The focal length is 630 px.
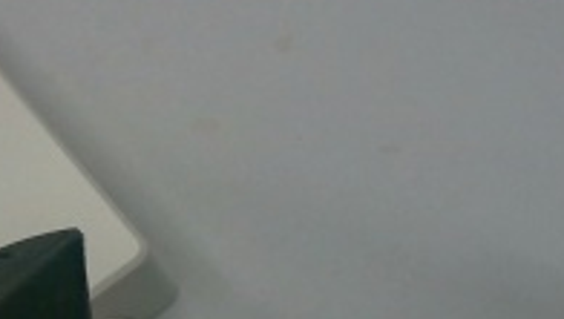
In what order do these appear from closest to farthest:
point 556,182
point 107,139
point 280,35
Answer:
point 556,182 → point 107,139 → point 280,35

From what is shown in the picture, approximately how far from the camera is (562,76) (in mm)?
202

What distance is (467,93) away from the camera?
20.1 cm

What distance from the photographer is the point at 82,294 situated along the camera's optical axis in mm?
86

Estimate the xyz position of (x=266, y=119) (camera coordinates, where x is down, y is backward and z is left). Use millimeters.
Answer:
(-12, -202, 4)

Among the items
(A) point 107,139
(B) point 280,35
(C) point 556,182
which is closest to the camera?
(C) point 556,182

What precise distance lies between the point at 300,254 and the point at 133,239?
0.150 feet

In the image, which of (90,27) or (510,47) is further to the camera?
(90,27)

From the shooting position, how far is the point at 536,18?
0.721ft

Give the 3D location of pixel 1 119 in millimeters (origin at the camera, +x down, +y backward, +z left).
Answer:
(-11, -178, 76)

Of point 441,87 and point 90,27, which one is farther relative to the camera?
point 90,27

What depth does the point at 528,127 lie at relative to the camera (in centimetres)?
19.0

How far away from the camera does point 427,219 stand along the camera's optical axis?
6.83 inches

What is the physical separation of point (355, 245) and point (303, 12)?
0.099 m

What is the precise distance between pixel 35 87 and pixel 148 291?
0.327 ft

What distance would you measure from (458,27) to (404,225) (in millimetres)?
85

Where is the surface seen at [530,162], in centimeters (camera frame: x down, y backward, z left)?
(0.1, -18.2, -7.5)

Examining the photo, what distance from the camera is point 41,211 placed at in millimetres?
157

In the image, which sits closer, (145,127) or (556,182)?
(556,182)

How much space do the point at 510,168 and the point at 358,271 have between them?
0.057 meters

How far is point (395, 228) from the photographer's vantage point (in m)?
0.173

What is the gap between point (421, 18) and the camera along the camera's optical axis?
22.5 centimetres
